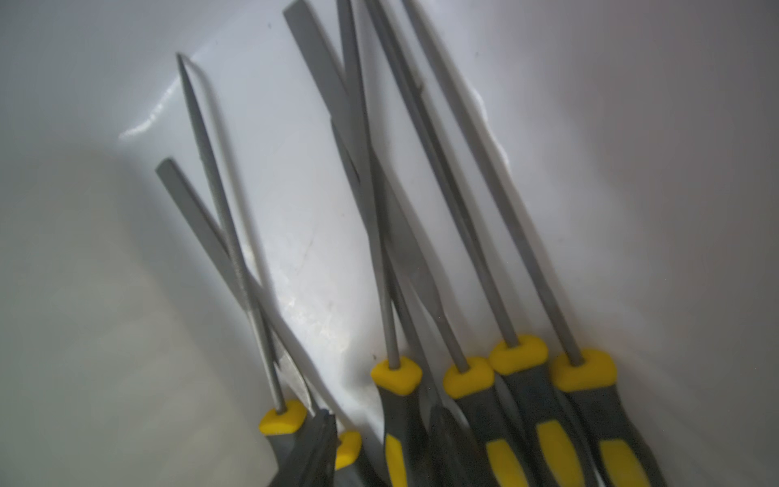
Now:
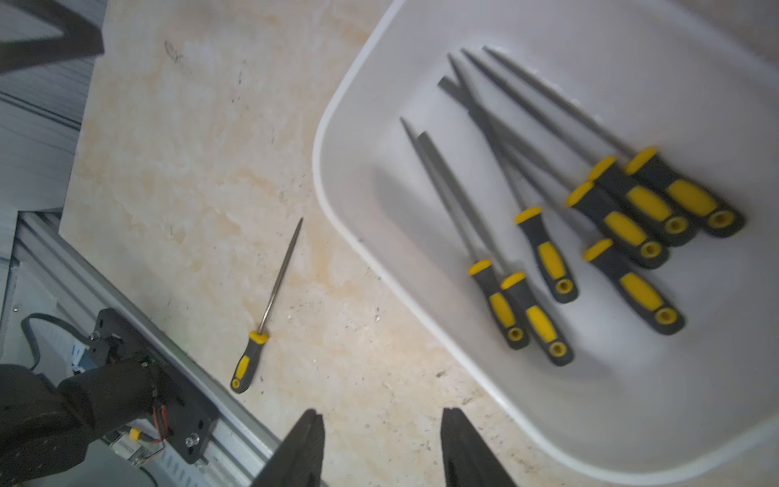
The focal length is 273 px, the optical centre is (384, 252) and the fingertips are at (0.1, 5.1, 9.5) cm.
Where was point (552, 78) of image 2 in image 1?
[502, 135]
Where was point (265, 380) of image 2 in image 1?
out of view
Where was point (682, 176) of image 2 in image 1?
[631, 429]
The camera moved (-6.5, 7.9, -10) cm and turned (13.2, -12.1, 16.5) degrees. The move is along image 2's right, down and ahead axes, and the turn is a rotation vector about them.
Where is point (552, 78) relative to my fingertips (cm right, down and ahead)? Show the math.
Match in image 1: (502, 135)
Lens distortion: small, but non-square pixels can throw off triangulation
Depth ≈ 17.6 cm
Right of the camera ≈ 10.8 cm
Down from the camera ≈ -10.5 cm
From the fingertips = (right, down, depth) - fingertips = (10.8, -10.5, 17.6) - (0.1, 5.1, 9.5) = (10.7, -15.6, 8.1) cm
Between the fingers? no
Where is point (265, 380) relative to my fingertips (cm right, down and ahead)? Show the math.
Match in image 1: out of view, so can't triangulate
Depth ≈ 27.5 cm
Right of the camera ≈ -12.0 cm
Down from the camera ≈ 12.0 cm
From the fingertips = (right, down, depth) - fingertips = (-12.0, 12.0, 27.5) - (0.1, 5.1, 9.5) = (-12.1, 6.9, 18.0) cm
Between the fingers? no
